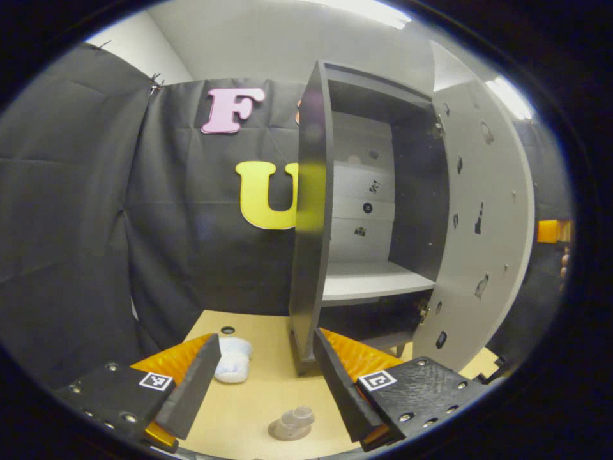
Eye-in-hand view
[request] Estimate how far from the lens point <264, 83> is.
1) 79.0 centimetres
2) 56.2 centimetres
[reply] 1)
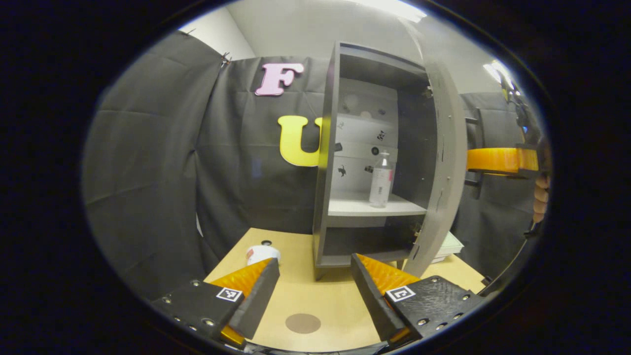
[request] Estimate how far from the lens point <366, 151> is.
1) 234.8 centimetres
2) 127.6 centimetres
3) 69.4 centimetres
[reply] 3)
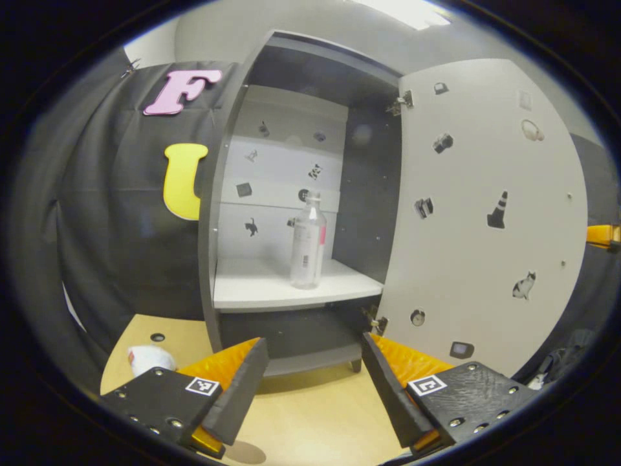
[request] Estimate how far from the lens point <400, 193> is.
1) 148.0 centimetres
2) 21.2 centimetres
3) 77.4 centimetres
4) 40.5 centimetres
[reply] 4)
